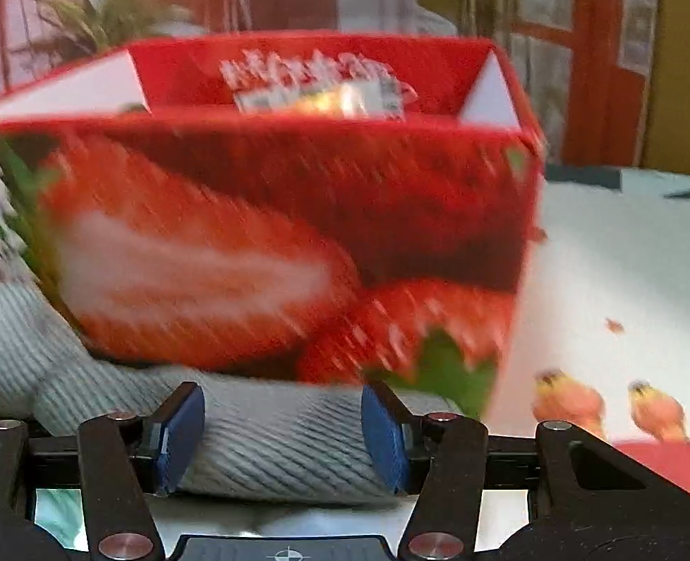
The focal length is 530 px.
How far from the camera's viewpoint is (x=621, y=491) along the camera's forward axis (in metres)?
0.07

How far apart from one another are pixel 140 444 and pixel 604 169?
1.793 ft

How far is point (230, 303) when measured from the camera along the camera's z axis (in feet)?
0.73

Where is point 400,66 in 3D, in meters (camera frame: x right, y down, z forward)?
(0.043, -0.156, 0.365)

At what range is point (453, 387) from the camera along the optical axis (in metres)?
0.22

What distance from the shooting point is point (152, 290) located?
0.23 metres

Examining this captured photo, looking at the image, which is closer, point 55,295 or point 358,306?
point 358,306

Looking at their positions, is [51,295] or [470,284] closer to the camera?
[470,284]

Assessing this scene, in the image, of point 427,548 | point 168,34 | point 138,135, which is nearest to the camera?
point 427,548

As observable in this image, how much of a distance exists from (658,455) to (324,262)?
0.573 ft

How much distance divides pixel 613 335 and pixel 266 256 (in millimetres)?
201

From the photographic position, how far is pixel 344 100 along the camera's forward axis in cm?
29.9

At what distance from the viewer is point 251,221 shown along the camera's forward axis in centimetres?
19.6

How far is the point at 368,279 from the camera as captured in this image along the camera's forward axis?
198mm

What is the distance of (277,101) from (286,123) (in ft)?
0.81

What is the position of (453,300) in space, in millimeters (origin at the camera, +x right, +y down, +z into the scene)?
(41, 7, 195)

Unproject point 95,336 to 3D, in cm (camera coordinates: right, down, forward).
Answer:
(-13.3, 3.1, 26.0)

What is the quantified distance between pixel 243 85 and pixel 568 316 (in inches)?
11.65

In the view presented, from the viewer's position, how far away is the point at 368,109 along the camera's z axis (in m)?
0.39

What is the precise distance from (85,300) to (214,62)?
0.24 metres

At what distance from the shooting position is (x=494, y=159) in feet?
0.53

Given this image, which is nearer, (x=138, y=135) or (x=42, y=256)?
(x=138, y=135)

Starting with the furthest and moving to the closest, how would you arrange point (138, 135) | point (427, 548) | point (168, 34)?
1. point (168, 34)
2. point (138, 135)
3. point (427, 548)
